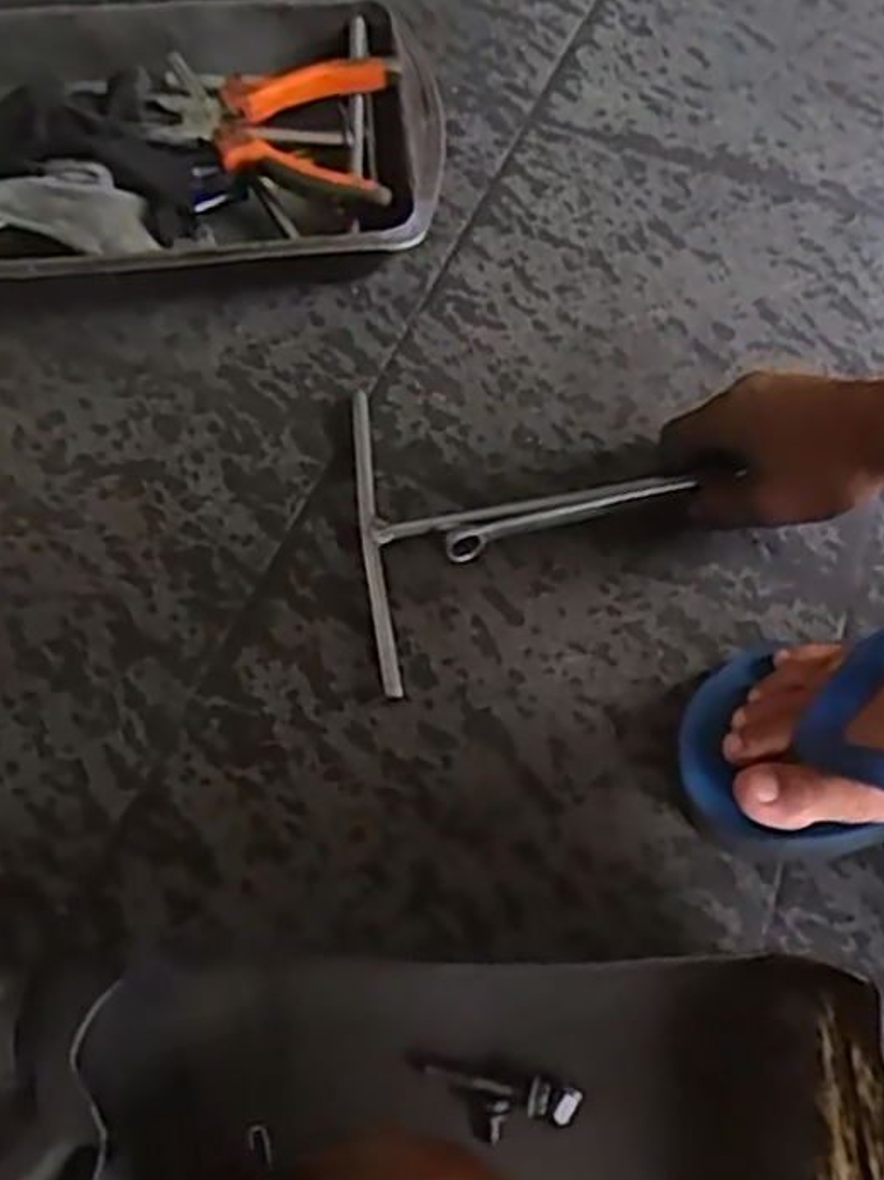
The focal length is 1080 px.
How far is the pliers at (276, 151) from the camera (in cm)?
70.0
